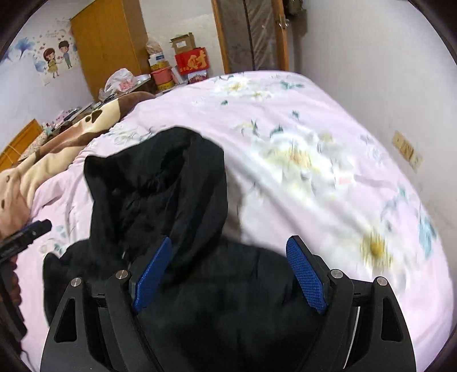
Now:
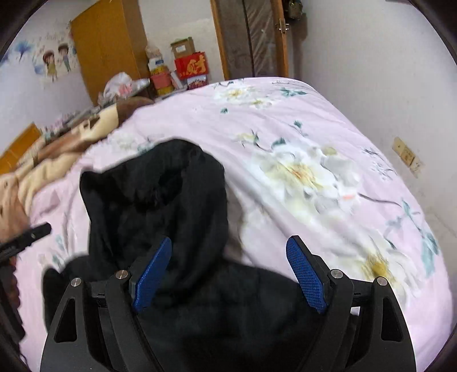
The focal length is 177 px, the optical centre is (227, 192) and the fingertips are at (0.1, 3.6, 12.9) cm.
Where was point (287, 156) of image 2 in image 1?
[285, 143]
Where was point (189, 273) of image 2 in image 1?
[188, 251]
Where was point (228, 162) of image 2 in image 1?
[227, 148]
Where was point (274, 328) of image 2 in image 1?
[273, 308]
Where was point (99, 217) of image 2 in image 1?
[103, 203]
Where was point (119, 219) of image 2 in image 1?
[122, 203]
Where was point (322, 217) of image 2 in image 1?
[318, 198]
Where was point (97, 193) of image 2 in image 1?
[101, 178]
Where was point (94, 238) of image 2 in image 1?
[97, 223]
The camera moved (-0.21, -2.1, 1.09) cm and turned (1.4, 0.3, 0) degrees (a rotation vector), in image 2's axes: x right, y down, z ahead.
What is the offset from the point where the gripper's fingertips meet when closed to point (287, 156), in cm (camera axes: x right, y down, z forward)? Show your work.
In image 1: (285, 143)
Lens distortion: small
With the camera's turn undone = (285, 143) rotated by (-1.4, -0.3, 0) degrees = (284, 148)
Shift in y = 148 - 156 = -8 px, too small to triangulate
Estimated depth ≈ 32.1 cm
Right of the camera ≈ 11.5 cm
Down from the camera ≈ -6.9 cm
Offset = (right, down, depth) - fingertips = (11.5, -6.9, 32.1) - (0.1, 3.6, 12.9) = (11.4, -10.5, 19.2) cm
Is that point where the fingertips would close? no
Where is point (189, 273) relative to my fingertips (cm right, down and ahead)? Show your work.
In image 1: (188, 251)
Lens distortion: too large to triangulate
Estimated depth ≈ 18.5 cm
Right of the camera ≈ -4.4 cm
Down from the camera ≈ 9.4 cm
Offset = (right, down, depth) - fingertips = (-4.4, 9.4, 18.5) - (0.1, 3.6, 12.9) = (-4.5, 5.8, 5.6) cm
Is that point where the fingertips would close? no
